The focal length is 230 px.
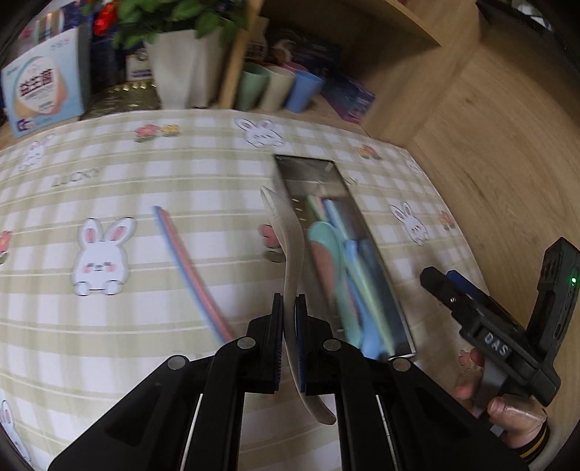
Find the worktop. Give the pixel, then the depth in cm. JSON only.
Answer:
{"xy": [105, 173], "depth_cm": 22.2}

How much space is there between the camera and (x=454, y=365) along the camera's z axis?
0.783ft

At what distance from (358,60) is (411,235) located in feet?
2.008

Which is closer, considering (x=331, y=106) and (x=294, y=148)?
(x=294, y=148)

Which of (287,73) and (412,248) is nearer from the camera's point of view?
(412,248)

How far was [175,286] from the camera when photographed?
0.190 meters

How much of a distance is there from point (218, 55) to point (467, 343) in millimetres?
684

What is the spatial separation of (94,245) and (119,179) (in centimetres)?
9.9

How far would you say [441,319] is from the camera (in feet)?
0.916

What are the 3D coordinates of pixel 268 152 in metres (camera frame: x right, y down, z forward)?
(-0.034, -0.133, 0.345)

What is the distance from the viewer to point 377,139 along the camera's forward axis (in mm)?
567

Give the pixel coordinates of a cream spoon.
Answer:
[290,239]

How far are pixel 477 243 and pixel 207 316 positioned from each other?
0.600 metres

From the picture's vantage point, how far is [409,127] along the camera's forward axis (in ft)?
1.759

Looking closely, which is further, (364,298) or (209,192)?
(209,192)

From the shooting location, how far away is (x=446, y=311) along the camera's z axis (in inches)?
11.53

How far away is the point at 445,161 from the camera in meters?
0.494

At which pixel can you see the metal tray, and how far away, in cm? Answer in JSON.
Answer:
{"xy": [363, 232], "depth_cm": 26.3}

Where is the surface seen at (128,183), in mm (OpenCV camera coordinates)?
(-204, -68, 229)

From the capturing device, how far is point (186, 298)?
188 mm
